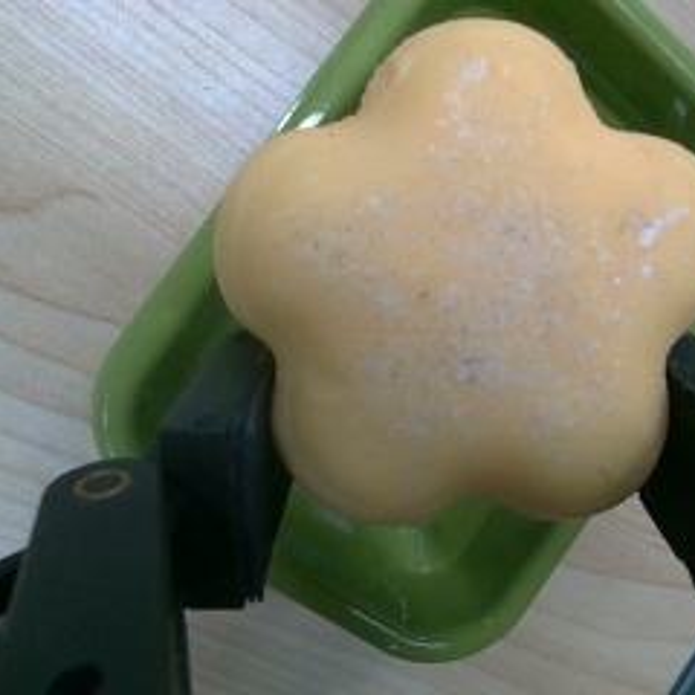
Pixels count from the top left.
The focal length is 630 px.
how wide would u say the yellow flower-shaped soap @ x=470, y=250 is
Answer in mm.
59 millimeters
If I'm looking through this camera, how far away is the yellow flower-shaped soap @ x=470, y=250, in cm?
6.9 centimeters
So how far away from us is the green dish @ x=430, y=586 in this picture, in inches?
5.5 inches
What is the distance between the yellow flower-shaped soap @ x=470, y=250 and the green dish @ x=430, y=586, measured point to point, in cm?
9.5 centimeters
